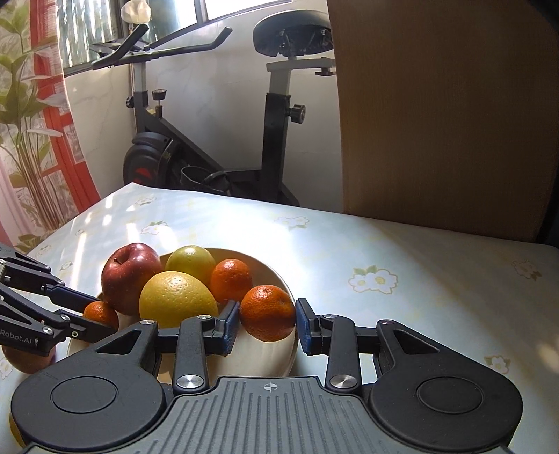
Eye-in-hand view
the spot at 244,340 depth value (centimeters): 18.7
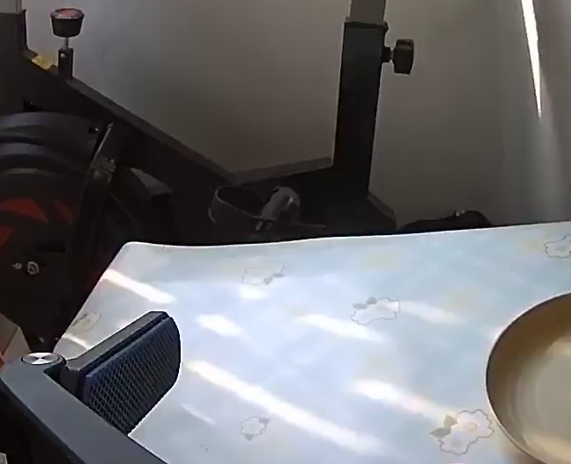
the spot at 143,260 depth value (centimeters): 76.3
